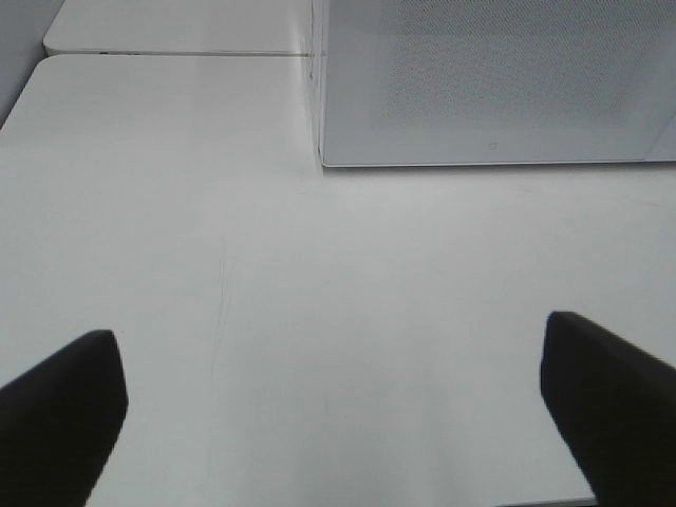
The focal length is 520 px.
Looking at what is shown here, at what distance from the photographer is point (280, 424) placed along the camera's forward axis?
0.360m

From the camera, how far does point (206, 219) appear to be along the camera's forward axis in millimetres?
485

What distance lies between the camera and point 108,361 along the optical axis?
113mm

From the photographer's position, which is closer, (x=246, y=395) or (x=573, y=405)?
(x=573, y=405)

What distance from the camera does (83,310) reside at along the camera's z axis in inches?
16.35

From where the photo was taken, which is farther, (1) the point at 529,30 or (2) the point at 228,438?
(1) the point at 529,30

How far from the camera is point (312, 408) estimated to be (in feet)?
1.209

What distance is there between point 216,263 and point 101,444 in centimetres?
34.6

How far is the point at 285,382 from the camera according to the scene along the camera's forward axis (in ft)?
1.248

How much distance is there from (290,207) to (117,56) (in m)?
0.347

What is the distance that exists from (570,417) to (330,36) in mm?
365

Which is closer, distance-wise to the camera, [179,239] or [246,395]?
[246,395]

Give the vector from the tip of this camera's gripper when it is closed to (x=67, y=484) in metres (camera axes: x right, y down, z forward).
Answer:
(-0.050, 0.015, -0.024)

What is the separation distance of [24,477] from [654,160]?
60.7cm

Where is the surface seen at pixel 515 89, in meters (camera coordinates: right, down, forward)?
(0.160, -0.125, 0.465)

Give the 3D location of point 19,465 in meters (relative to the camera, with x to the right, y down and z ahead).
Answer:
(-0.050, 0.037, 0.083)

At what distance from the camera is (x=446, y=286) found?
444 millimetres

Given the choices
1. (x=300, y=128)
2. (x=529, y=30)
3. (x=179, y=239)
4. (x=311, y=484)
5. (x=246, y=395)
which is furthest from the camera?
(x=300, y=128)

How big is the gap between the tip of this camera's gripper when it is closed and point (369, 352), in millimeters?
287

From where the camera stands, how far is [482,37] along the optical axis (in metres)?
0.425

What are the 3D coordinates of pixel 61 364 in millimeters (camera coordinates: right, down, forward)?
(-52, 25, 99)

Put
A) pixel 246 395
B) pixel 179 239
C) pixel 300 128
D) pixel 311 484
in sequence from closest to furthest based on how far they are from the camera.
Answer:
pixel 311 484 < pixel 246 395 < pixel 179 239 < pixel 300 128

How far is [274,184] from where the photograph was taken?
0.520 meters

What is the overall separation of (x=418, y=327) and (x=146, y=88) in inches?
17.04

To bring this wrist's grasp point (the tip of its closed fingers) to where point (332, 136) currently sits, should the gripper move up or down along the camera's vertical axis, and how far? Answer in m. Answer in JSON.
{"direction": "up", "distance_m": 0.120}

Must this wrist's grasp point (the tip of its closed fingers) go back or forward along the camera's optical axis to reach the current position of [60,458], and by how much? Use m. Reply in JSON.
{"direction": "back", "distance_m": 0.026}

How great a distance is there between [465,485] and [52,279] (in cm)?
35.3
